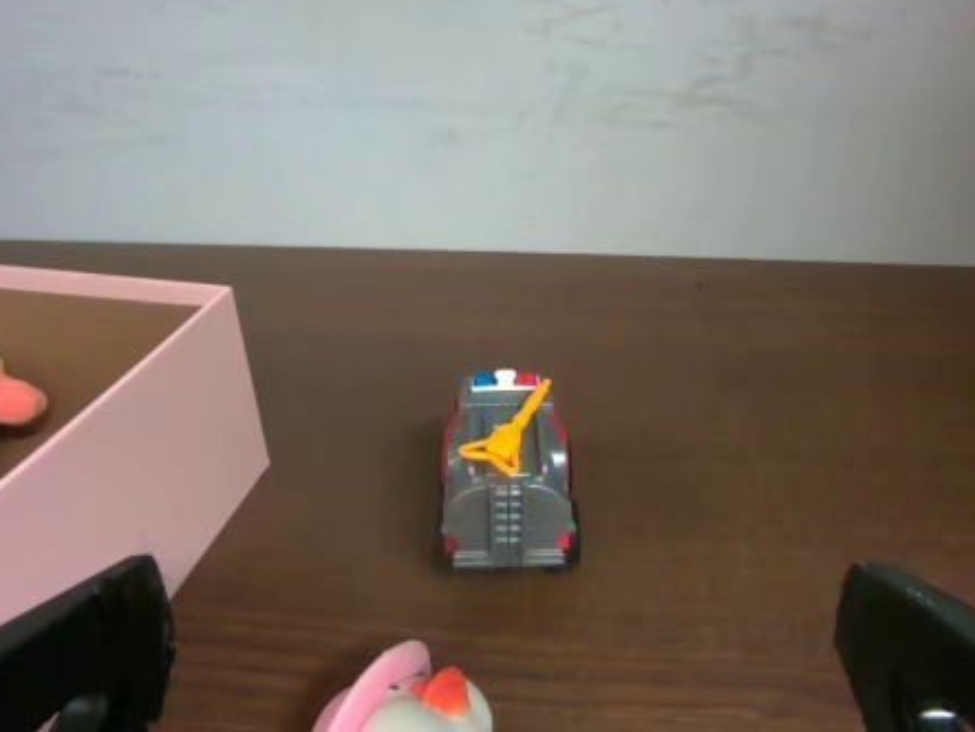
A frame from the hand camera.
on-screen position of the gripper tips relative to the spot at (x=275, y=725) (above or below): above
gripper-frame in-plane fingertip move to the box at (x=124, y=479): 0.142 metres left, then 0.085 metres down
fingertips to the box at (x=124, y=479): 0.217 metres
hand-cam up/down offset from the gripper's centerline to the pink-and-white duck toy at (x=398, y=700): 0.125 metres down
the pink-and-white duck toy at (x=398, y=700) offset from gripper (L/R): 0.036 metres left
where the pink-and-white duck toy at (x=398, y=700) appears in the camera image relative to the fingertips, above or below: below
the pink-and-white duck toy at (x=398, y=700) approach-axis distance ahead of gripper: 0.082 metres
